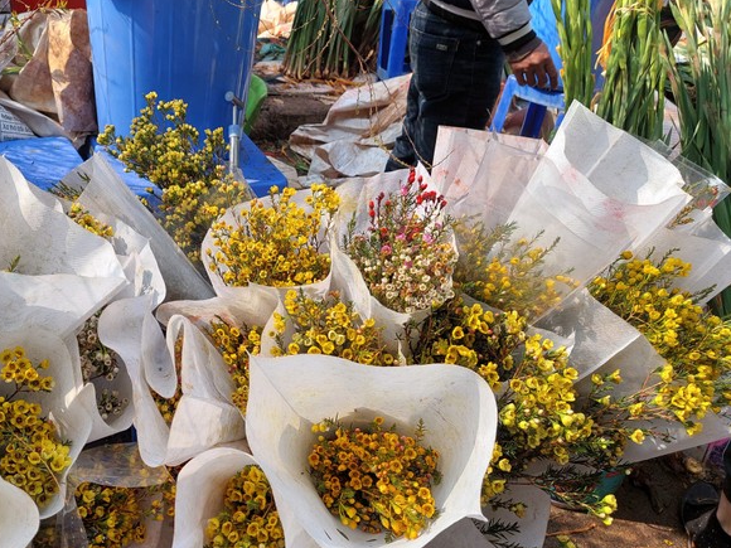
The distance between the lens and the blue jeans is 11 feet.
